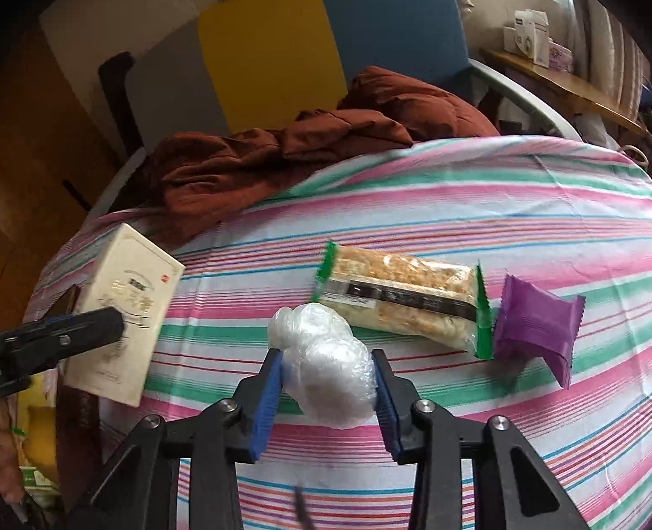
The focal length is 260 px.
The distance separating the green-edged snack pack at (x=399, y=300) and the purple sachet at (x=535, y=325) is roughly 0.082 metres.
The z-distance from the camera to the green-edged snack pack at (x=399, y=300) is 0.141 metres.
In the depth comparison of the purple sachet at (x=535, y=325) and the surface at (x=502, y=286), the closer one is the purple sachet at (x=535, y=325).
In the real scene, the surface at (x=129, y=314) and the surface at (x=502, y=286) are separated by 0.231 metres, point to point.
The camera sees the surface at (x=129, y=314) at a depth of 0.111 metres.
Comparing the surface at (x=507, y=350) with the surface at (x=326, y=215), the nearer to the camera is the surface at (x=507, y=350).
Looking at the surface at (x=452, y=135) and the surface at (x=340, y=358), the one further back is the surface at (x=452, y=135).
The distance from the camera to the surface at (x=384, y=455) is 0.110 metres.
